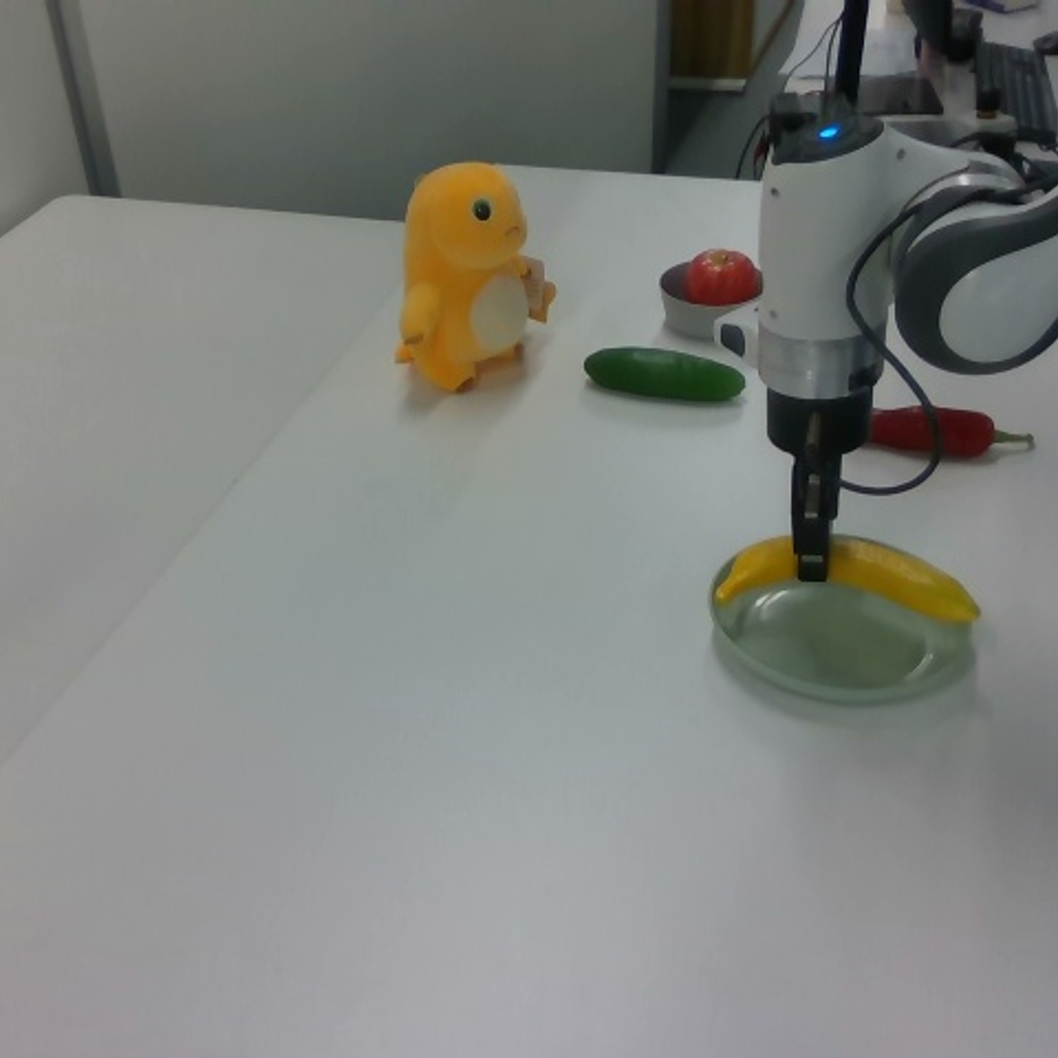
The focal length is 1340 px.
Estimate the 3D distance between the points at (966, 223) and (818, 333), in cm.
13.1
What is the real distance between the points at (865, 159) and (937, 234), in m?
0.071
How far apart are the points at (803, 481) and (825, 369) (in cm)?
9.9
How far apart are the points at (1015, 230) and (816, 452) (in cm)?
23.5
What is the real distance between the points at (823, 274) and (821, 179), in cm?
6.4
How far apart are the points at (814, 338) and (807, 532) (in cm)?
15.6
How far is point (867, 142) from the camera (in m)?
0.854
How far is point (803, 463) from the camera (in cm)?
99.0
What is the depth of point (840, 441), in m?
0.974
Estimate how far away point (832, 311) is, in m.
0.908
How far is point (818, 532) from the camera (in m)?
0.994
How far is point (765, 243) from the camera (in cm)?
90.9
